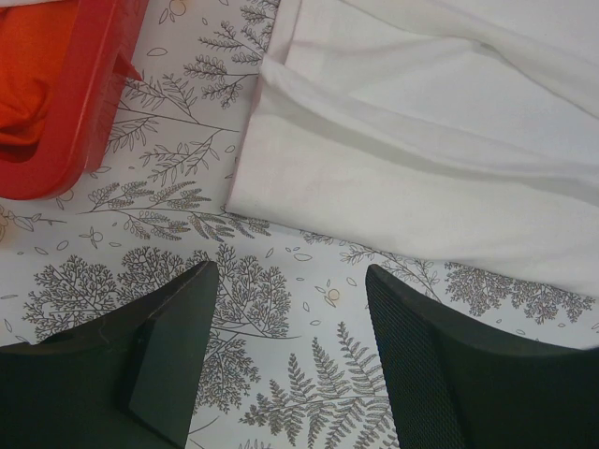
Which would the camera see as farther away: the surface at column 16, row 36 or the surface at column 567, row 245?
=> surface at column 567, row 245
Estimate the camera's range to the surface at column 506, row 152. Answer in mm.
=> 248
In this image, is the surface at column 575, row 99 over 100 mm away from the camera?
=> Yes
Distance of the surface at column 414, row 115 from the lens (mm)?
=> 238
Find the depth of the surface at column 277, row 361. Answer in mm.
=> 233
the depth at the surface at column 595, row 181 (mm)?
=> 256
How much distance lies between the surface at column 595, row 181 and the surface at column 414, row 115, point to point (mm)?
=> 142
